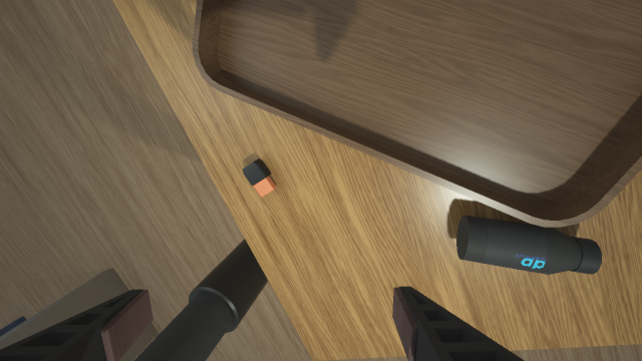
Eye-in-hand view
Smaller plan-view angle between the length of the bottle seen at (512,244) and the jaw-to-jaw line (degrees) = 2
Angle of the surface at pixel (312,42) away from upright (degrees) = 90
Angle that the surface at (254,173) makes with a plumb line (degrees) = 89
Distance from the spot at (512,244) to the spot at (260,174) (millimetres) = 252
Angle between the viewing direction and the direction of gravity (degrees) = 26
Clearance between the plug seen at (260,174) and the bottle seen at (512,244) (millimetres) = 201
